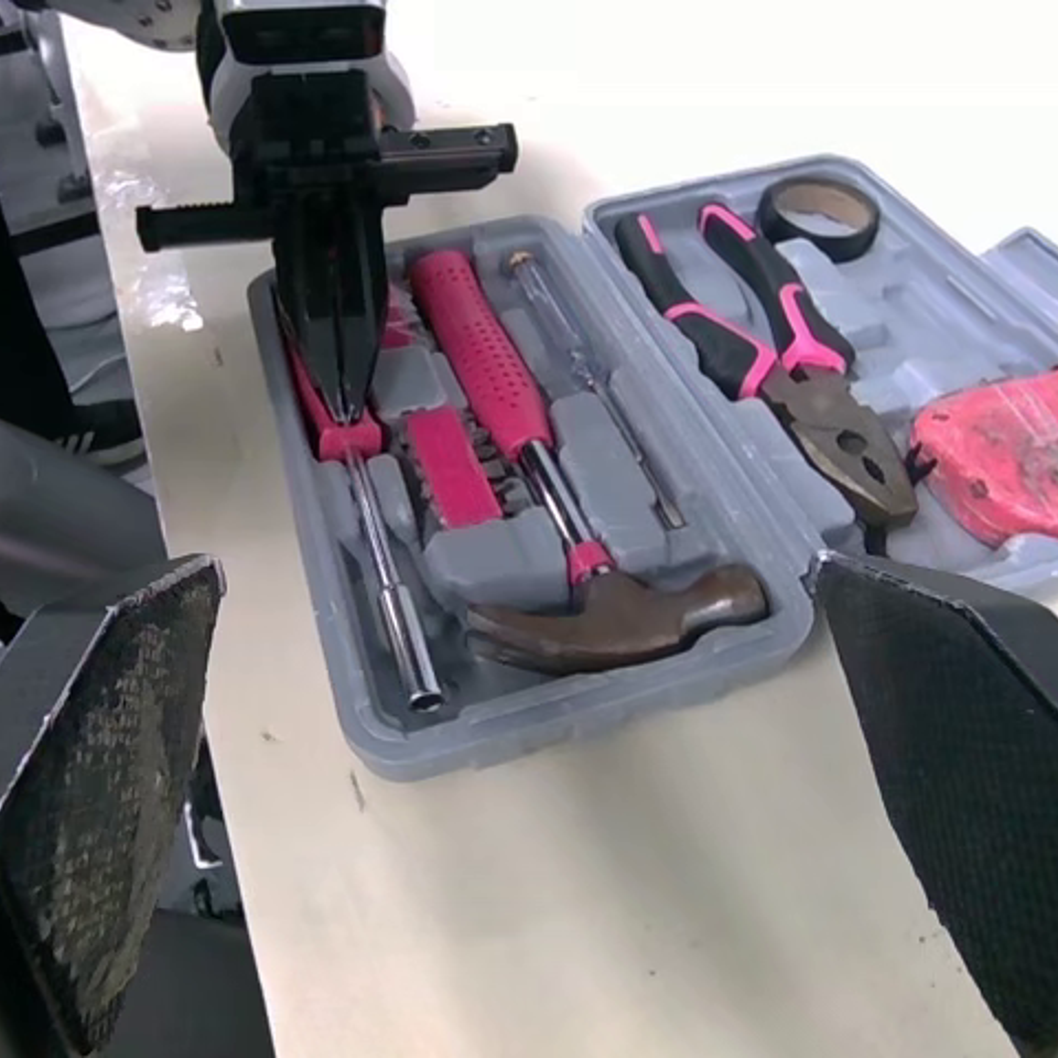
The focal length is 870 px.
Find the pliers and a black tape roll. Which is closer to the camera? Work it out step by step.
Pliers: pixel (794, 373), depth ≈ 27.1 cm
Black tape roll: pixel (803, 197), depth ≈ 32.9 cm
Depths: 27.1 < 32.9
Closer to the camera: pliers
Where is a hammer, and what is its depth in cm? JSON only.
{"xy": [622, 622], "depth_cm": 21.5}
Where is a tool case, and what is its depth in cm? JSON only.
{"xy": [942, 320], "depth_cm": 29.3}
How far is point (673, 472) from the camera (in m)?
0.25
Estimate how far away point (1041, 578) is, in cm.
21.5
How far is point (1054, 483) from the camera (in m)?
0.23
